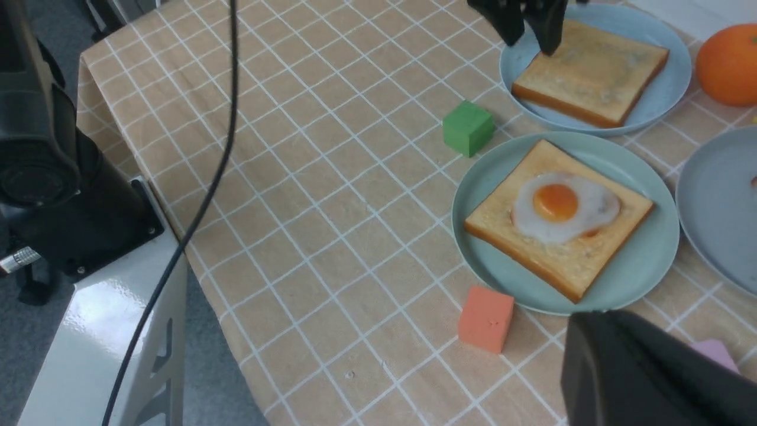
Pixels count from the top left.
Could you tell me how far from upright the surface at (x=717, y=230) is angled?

88°

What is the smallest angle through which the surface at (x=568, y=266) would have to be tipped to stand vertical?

86°

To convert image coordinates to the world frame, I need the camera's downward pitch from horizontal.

54°

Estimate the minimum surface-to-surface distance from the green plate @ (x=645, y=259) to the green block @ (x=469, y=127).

1.8cm

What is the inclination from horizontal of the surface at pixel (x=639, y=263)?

19°

